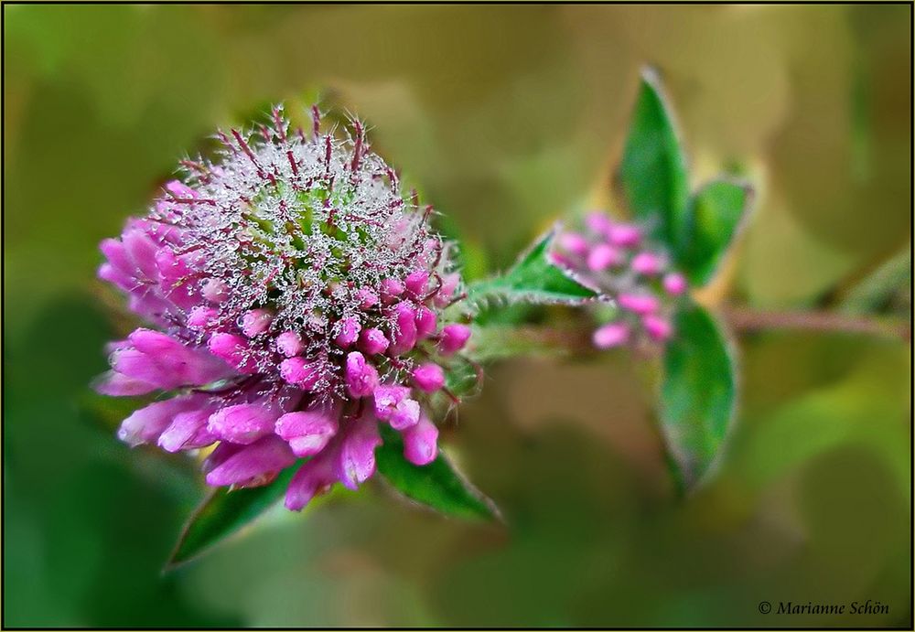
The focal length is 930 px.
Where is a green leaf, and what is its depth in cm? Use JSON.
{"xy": [696, 395], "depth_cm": 7.3}
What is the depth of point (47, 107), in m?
0.10
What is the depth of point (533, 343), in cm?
7.0
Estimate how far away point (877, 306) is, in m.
0.09
